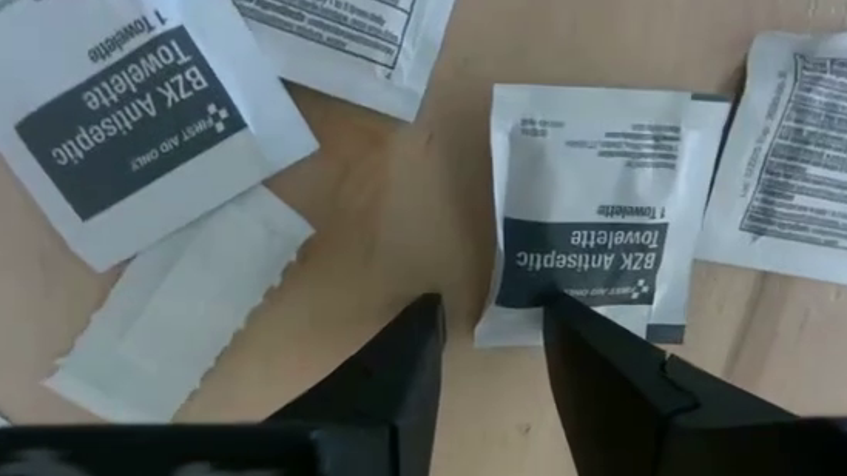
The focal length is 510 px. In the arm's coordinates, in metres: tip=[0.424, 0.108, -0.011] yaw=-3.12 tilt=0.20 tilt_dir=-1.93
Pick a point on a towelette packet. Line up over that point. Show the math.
Towelette packet: pixel (594, 238)
Going straight down, the gripper lands at: (503, 319)
Error right in the picture ≈ 0.018 m
Error up in the picture ≈ 0.018 m
Picture right, in the arm's axes = (cos(yaw), sin(yaw)) = (cos(-3.12), sin(-3.12)) = (-1.000, -0.022)
Picture up, in the arm's axes = (-sin(yaw), cos(yaw)) = (0.022, -1.000)
Move = error right * picture right + error up * picture up = 0.018 * (-1.000, -0.022) + 0.018 * (0.022, -1.000) = (-0.018, -0.018) m
New position = tip + move = (0.424, 0.108) + (-0.018, -0.018) = (0.406, 0.090) m
Length of the move = sqrt((-0.018)^2 + (-0.018)^2) = 0.025 m
Lined up already (within 0.02 m)? 0.025 >= 0.02, so no
